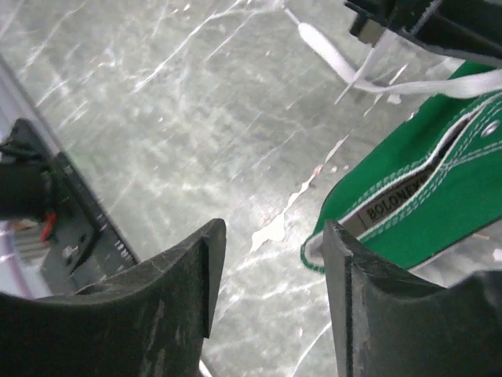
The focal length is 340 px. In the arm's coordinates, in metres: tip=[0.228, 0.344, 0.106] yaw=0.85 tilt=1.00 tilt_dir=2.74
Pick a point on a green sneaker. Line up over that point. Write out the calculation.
Green sneaker: at (489, 148)
Spot straight below the gripper: (341, 220)
Offset right in the picture ≈ 0.087 m
Offset up in the picture ≈ 0.036 m
Picture right, in the arm's axes = (cos(yaw), sin(yaw)) = (cos(0.85), sin(0.85)) = (0.660, 0.751)
Picture up, in the arm's axes = (-sin(yaw), cos(yaw)) = (-0.751, 0.660)
Move = offset right × picture right + offset up × picture up = 0.087 × (0.660, 0.751) + 0.036 × (-0.751, 0.660) = (0.030, 0.089) m
Goal = tip + move = (0.228, 0.344) + (0.030, 0.089) = (0.258, 0.433) m
Distance to move = √(0.030² + 0.089²) = 0.094 m
Lined up already (within 0.02 m)? 0.094 ≥ 0.02, so no
